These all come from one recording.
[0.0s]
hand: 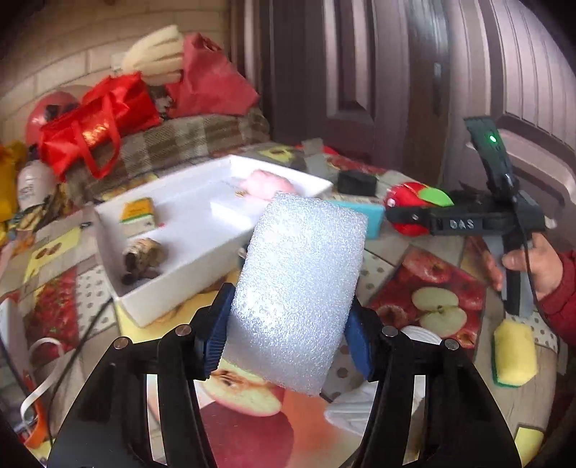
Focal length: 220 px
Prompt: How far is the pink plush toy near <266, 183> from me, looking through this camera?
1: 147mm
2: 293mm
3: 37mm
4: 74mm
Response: 2

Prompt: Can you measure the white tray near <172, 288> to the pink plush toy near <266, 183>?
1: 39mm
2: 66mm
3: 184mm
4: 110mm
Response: 3

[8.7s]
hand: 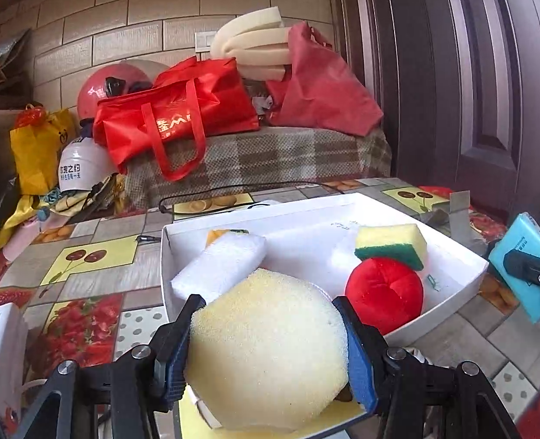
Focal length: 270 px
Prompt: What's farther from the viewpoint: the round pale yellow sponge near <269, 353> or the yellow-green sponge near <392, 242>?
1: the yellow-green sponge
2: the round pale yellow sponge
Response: 1

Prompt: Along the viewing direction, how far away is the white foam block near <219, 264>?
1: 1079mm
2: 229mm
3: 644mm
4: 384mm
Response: 2

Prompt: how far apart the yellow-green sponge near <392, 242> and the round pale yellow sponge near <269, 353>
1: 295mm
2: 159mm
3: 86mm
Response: 2

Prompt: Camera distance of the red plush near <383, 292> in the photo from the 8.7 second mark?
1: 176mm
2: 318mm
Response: 1

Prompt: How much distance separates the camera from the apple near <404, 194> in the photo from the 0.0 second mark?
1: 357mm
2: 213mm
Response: 2

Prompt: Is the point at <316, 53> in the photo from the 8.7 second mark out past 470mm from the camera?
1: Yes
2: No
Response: 1

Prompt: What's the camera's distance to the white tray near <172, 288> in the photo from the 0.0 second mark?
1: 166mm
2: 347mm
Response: 1

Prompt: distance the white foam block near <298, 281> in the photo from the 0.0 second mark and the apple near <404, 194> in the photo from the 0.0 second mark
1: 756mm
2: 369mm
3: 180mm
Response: 3

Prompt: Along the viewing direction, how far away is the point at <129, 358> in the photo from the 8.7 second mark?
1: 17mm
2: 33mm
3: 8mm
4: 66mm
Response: 4

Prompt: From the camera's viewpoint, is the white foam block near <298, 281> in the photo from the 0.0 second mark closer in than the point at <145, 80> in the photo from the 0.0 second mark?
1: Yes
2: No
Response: 1

